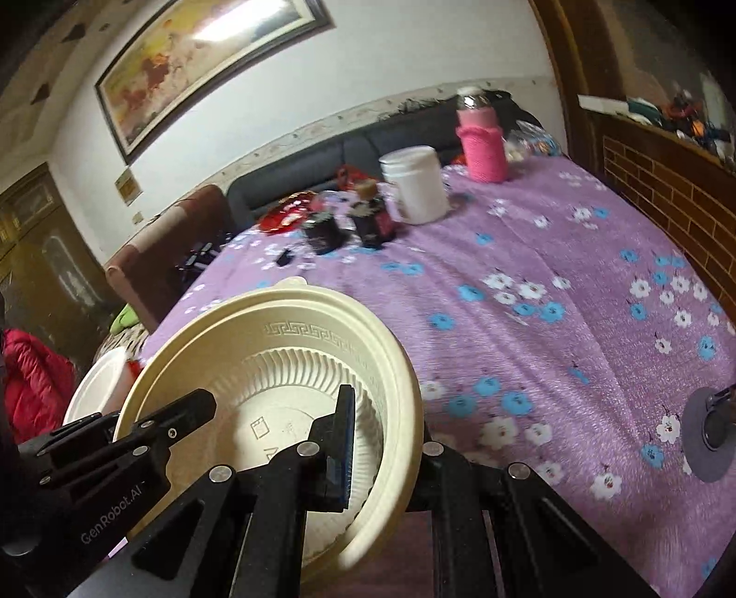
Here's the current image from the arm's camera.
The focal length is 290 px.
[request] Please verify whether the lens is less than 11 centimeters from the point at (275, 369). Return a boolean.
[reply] False
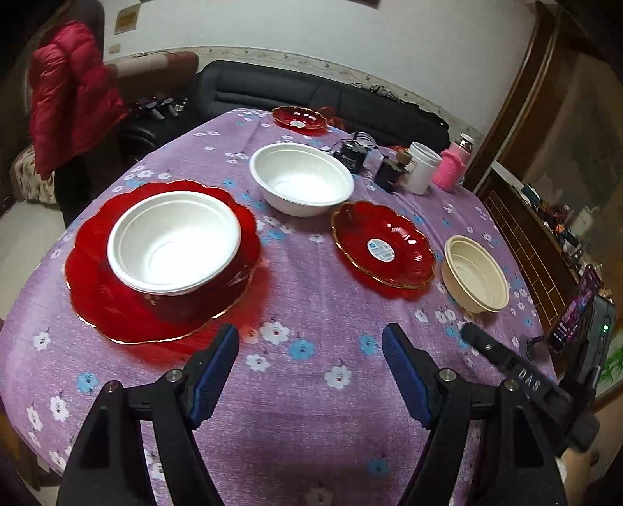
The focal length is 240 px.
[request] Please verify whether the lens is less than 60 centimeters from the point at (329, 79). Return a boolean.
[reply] False
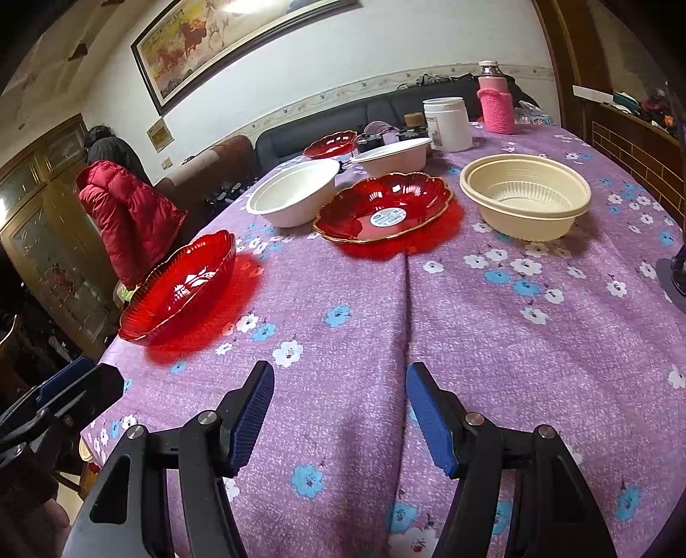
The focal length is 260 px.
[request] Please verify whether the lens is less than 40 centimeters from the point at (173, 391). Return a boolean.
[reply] True
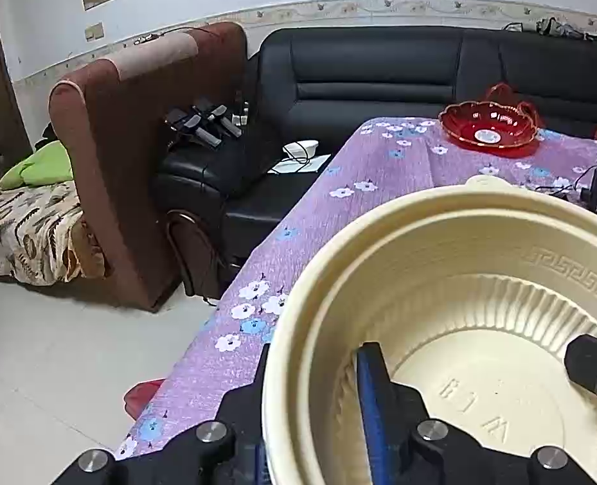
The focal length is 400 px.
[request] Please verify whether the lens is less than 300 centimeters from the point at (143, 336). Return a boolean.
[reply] True
